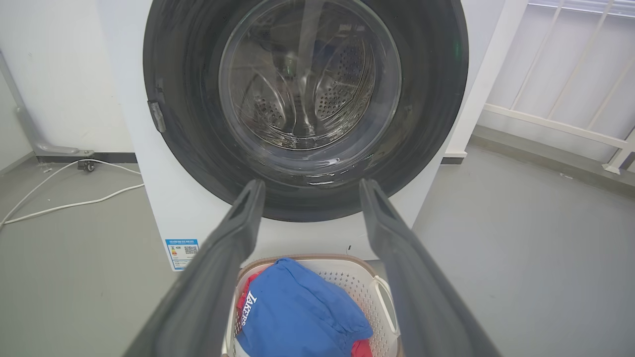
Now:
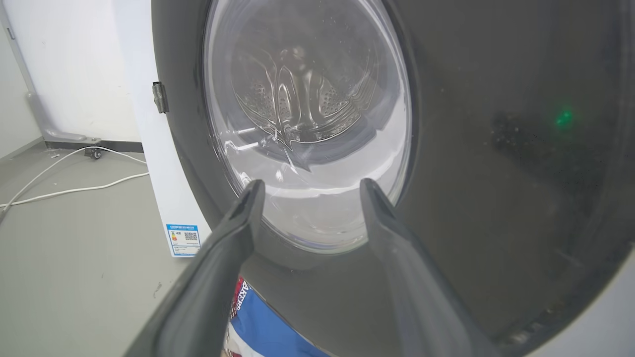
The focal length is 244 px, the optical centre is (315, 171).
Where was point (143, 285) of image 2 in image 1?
[144, 301]
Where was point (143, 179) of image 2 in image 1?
[138, 191]
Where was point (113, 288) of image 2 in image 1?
[114, 306]
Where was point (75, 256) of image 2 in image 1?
[73, 274]
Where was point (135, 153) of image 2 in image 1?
[129, 164]
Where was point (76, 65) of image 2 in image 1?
[65, 77]
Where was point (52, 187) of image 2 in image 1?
[46, 203]
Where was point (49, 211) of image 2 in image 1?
[44, 229]
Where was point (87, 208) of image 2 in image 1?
[82, 224]
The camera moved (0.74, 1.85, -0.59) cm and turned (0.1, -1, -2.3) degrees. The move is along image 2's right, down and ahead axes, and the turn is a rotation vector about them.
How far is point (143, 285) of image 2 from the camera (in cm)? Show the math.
Same point in image 1: (144, 301)
Lens distortion: small
Without the rotation = (144, 301) rotated by (-0.1, 1, 2.3) degrees = (145, 293)
Shift in y = 293 - 285 = 8 px, too small to triangulate
Depth by eye ≈ 56.6 cm
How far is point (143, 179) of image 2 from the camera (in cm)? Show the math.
Same point in image 1: (138, 191)
Lens distortion: small
Without the rotation = (138, 191) rotated by (-0.1, 1, 2.3) degrees = (144, 184)
Shift in y = 184 - 179 = 5 px, too small to triangulate
Depth by eye ≈ 89.9 cm
